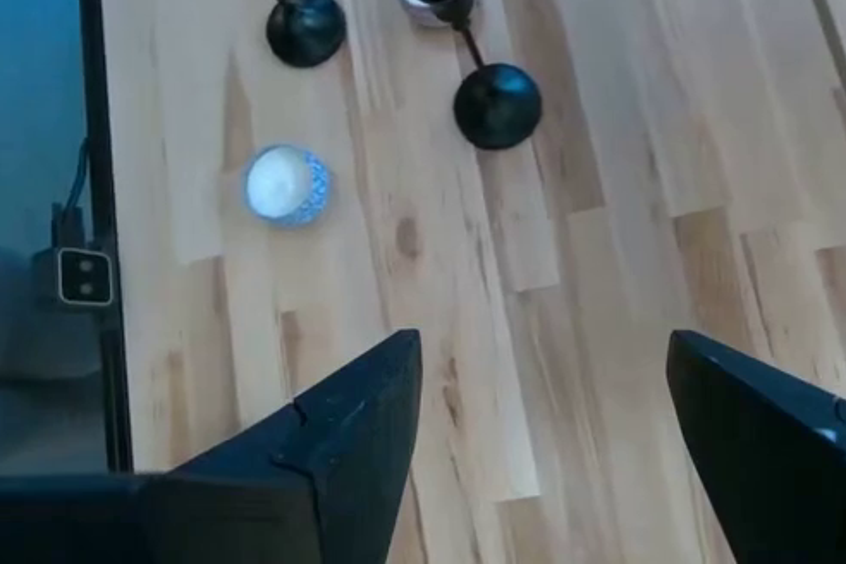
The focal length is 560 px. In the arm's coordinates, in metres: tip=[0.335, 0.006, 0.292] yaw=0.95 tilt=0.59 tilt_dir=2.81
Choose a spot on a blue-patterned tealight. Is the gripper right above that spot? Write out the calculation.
Blue-patterned tealight: pixel (288, 176)
Spot straight below the gripper: (595, 366)
Error right in the picture ≈ -0.227 m
Error up in the picture ≈ 0.140 m
Picture right, in the arm's axes = (cos(yaw), sin(yaw)) = (cos(0.95), sin(0.95)) = (0.582, 0.813)
Picture up, in the arm's axes = (-sin(yaw), cos(yaw)) = (-0.813, 0.582)
Move = error right × picture right + error up × picture up = -0.227 × (0.582, 0.813) + 0.140 × (-0.813, 0.582) = (-0.246, -0.103) m
Goal = tip + move = (0.335, 0.006) + (-0.246, -0.103) = (0.089, -0.097) m
Length of the move = √((-0.246)² + (-0.103)²) = 0.267 m
Lined up (within 0.02 m)? 0.267 ≥ 0.02, so no
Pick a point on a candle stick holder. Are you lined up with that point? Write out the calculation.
Candle stick holder: pixel (306, 23)
Spot straight below the gripper: (595, 366)
Error right in the picture ≈ -0.225 m
Error up in the picture ≈ 0.273 m
Picture right, in the arm's axes = (cos(yaw), sin(yaw)) = (cos(0.95), sin(0.95)) = (0.582, 0.813)
Picture up, in the arm's axes = (-sin(yaw), cos(yaw)) = (-0.813, 0.582)
Move = error right × picture right + error up × picture up = -0.225 × (0.582, 0.813) + 0.273 × (-0.813, 0.582) = (-0.353, -0.024) m
Goal = tip + move = (0.335, 0.006) + (-0.353, -0.024) = (-0.018, -0.018) m
Length of the move = √((-0.353)² + (-0.024)²) = 0.354 m
Lined up (within 0.02 m)? 0.354 ≥ 0.02, so no
